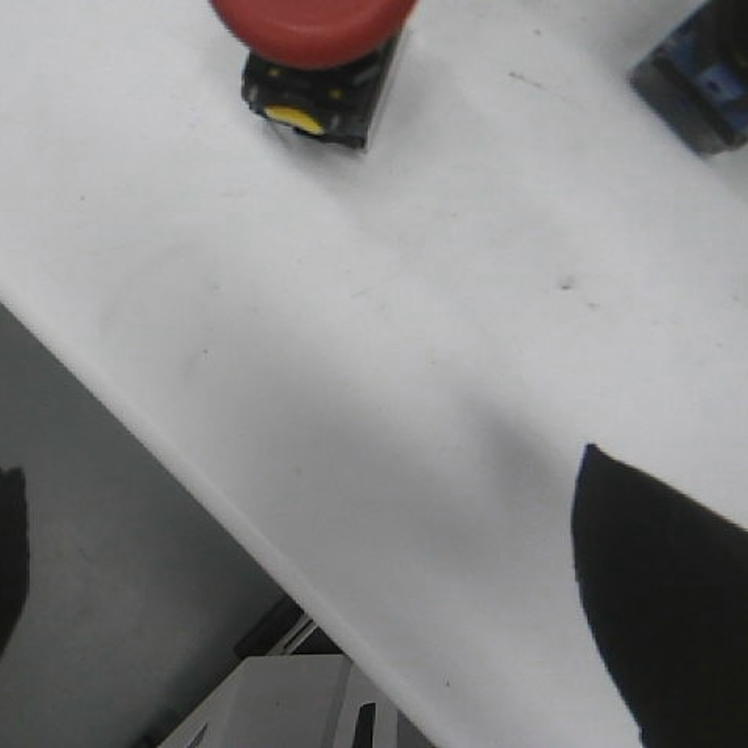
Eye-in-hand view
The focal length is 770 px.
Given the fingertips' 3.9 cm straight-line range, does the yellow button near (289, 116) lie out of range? Yes
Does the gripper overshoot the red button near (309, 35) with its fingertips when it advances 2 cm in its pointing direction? No
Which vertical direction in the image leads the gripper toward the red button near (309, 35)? up
